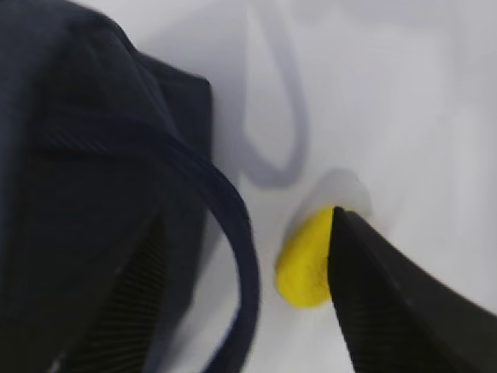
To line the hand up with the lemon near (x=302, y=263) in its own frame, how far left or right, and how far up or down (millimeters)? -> Shift 40 mm to the right and 109 mm down.
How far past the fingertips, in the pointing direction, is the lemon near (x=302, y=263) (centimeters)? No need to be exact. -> 12 cm forward.
